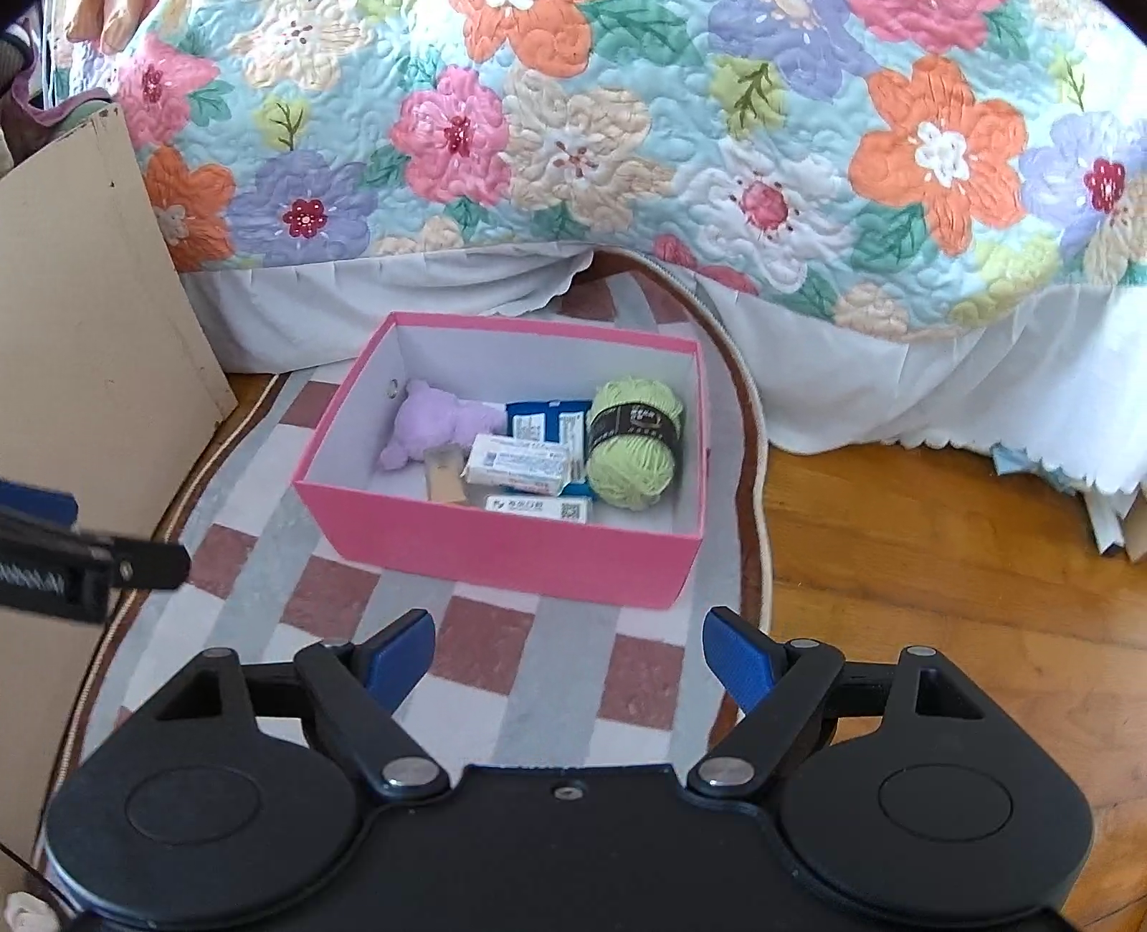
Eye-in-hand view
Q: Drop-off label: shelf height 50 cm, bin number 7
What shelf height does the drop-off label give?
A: 50 cm
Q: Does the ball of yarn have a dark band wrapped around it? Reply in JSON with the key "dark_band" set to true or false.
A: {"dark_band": true}
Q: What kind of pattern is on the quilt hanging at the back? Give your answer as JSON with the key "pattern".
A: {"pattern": "floral"}
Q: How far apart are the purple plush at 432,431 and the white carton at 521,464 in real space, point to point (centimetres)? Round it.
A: 10 cm
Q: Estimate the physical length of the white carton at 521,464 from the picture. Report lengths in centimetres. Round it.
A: 8 cm
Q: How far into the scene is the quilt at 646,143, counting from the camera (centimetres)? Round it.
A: 34 cm
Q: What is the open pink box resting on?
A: It is resting on a checked rug laid over a wooden floor.
